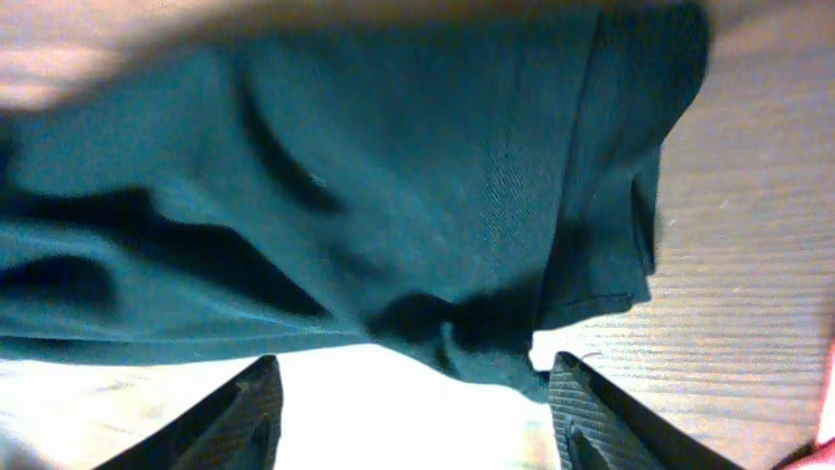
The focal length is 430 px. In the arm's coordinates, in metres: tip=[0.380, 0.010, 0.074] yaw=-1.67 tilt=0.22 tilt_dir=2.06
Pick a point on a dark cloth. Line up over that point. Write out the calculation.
Dark cloth: pixel (326, 188)
Going straight down, the gripper lands at: (443, 256)
Offset right in the picture ~ -0.038 m
Offset up in the picture ~ 0.021 m
Picture right, in the arm's axes = (cos(yaw), sin(yaw)) = (cos(-1.67), sin(-1.67)) = (-0.099, -0.995)
Picture up, in the arm's axes = (-sin(yaw), cos(yaw)) = (0.995, -0.099)
Move = offset right * picture right + offset up * picture up = -0.038 * (-0.099, -0.995) + 0.021 * (0.995, -0.099) = (0.025, 0.036) m
Goal = tip + move = (0.380, 0.010) + (0.025, 0.036) = (0.405, 0.046) m
Length of the move = sqrt(0.025**2 + 0.036**2) = 0.044 m
Already lined up (within 0.02 m)? 0.044 >= 0.02, so no
